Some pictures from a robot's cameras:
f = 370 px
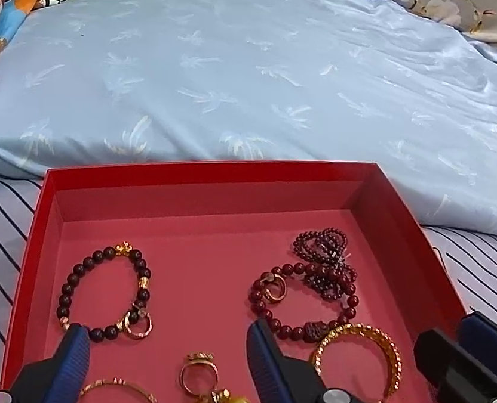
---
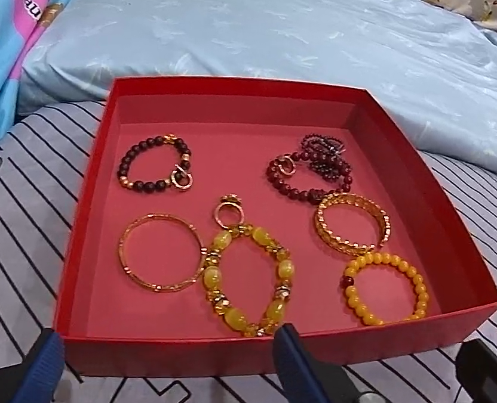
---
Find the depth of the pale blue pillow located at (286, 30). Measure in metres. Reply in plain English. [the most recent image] It's roughly 0.475 meters from the lens.
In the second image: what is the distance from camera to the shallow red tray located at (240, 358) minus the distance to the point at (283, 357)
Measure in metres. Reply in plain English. About 0.051 meters further away.
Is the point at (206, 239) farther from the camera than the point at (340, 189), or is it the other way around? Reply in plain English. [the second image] The point at (340, 189) is deeper.
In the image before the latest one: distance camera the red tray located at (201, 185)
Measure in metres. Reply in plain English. It's roughly 0.249 meters from the lens.
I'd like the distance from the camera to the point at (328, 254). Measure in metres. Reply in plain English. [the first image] The camera is 0.245 meters from the point at (328, 254).
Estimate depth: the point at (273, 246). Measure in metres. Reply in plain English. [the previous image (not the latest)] It's roughly 0.257 meters from the lens.
